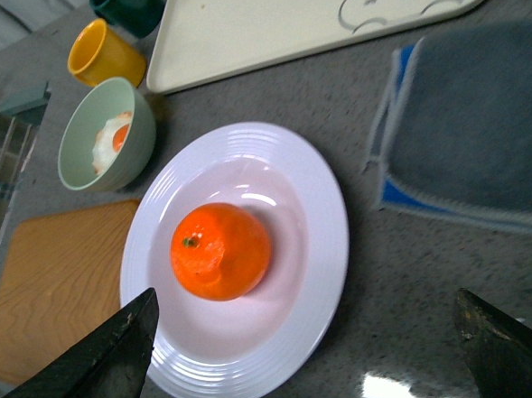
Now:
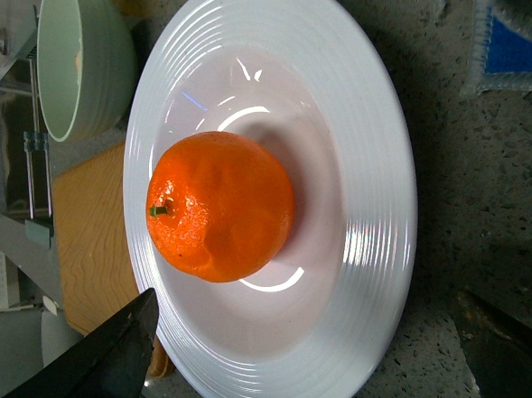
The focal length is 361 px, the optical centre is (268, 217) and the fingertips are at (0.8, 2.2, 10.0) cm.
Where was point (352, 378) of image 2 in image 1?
[304, 351]
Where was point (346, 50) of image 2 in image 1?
[320, 174]
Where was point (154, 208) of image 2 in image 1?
[186, 240]
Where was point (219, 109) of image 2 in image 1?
[227, 191]
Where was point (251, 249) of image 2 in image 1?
[244, 276]
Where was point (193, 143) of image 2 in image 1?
[219, 206]
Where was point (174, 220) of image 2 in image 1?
[198, 250]
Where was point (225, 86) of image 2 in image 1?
[235, 178]
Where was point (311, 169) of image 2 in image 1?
[283, 238]
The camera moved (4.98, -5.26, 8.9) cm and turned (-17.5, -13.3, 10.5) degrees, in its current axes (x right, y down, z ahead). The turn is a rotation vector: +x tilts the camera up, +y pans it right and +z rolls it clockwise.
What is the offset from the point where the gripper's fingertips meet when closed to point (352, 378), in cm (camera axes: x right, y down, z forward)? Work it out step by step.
In image 1: (304, 351)
Lens distortion: small
With the camera's turn undone = (304, 351) rotated by (17.5, 13.3, -10.5) degrees = (402, 223)
Parallax in y = 223 − 378 = -155 px
Pixels from centre = 223 − 217 = 6 px
Depth = (focal length × move down − pixels from centre × move ahead) / parallax = (361 × (-5.26) − 6 × 8.9) / (-155) = (-1898.86 − 53.4) / (-155) = -1952.26 / (-155) = 12.6 cm
Right of the camera = (x − centre x) × depth / focal length = (352 − 268) × 12.6 / 361 = 2.9 cm
Down from the camera = (y − centre y) × depth / focal length = (378 − 217) × 12.6 / 361 = 5.6 cm
From the fingertips = (right, down, depth) − fingertips = (2.9, 5.6, 12.6) − (0.8, 2.2, 10.0) = (2.1, 3.4, 2.6) cm
Would closing now pinch that exact spot? no
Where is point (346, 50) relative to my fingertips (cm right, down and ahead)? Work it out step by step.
In image 1: (320, 174)
Lens distortion: small
With the camera's turn undone = (320, 174) rotated by (17.5, 13.3, -10.5) degrees = (398, 28)
Parallax in x = 398 − 346 = 52 px
Pixels from centre = 398 − 268 = 130 px
Depth = (focal length × move right − pixels from centre × move ahead) / parallax = (361 × 4.98 − 130 × 8.9) / 52 = (1797.78 − 1157) / 52 = 640.78 / 52 = 12.3 cm
Right of the camera = (x − centre x) × depth / focal length = (346 − 268) × 12.3 / 361 = 2.7 cm
Down from the camera = (y − centre y) × depth / focal length = (50 − 217) × 12.3 / 361 = -5.7 cm
From the fingertips = (right, down, depth) − fingertips = (2.7, -5.7, 12.3) − (0.8, 2.2, 10.0) = (1.9, -7.9, 2.3) cm
Would closing now pinch that exact spot? no
